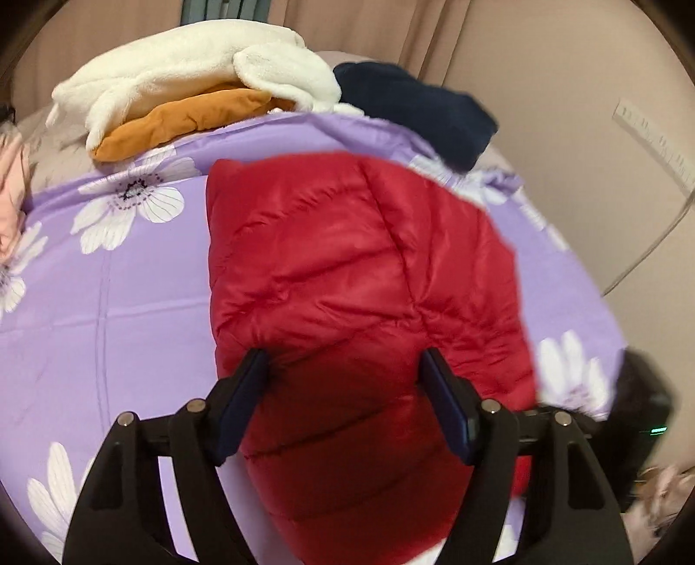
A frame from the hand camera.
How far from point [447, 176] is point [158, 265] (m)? Roughly 0.509m in a straight line.
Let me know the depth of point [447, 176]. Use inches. The camera is 18.5in from point [447, 176].
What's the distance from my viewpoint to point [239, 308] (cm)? Looks like 12.7cm.
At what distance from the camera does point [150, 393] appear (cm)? It's about 18.7cm away.
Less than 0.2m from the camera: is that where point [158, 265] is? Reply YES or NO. NO
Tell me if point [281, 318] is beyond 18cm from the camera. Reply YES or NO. NO
